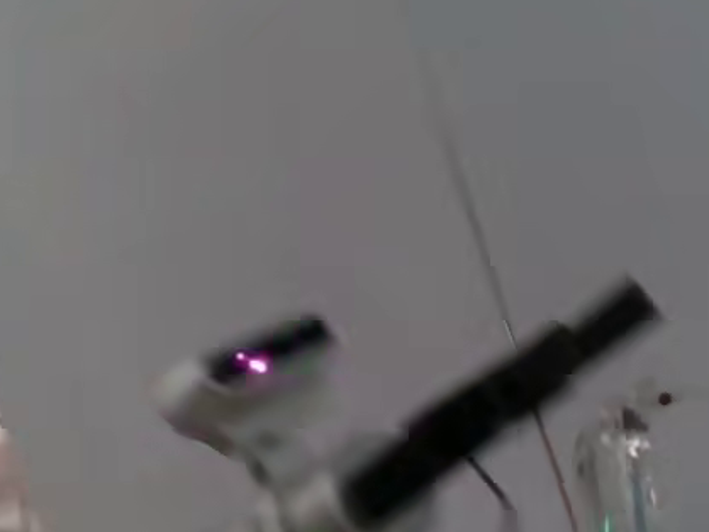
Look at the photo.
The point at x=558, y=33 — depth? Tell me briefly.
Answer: It's about 725 mm away.
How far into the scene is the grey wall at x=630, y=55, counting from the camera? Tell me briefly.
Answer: The depth is 725 mm.
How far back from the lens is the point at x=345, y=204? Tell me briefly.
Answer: Roughly 755 mm from the viewpoint.
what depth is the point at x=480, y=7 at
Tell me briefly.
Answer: The camera is 727 mm from the point at x=480, y=7.
